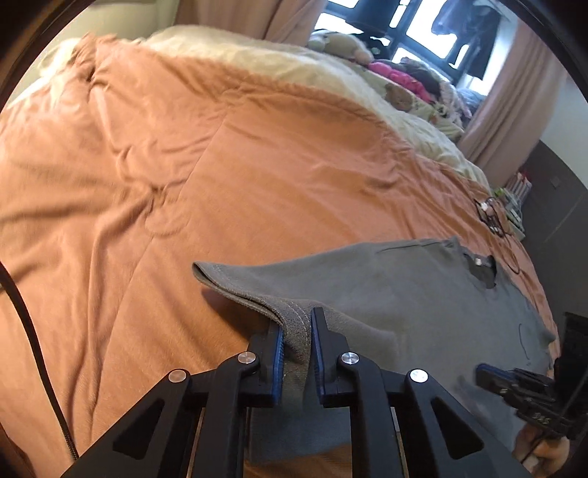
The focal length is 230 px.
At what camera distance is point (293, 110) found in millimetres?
427

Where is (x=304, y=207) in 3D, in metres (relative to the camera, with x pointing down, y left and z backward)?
(-0.059, -0.012, -0.279)

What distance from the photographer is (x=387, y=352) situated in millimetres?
182

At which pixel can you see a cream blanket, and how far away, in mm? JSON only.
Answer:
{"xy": [276, 63], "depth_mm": 409}

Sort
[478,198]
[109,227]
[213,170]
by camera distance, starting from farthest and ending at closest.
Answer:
[478,198] > [213,170] > [109,227]

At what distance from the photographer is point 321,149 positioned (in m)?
0.393

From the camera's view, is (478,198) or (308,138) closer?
(308,138)

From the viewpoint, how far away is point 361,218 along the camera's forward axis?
11.97 inches

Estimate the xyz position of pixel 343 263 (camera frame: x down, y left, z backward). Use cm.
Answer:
(1.0, -5.2, -23.6)

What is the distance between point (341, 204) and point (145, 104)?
0.395m

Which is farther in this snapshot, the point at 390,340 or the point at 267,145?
the point at 267,145

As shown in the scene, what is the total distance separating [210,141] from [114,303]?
0.282 m

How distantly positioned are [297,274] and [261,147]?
242 millimetres

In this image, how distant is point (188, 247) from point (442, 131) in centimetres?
154.8

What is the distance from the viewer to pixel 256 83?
15.77 inches

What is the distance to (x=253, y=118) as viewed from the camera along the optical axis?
396 mm

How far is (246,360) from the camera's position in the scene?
75 mm

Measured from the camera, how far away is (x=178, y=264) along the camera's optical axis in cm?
17.9
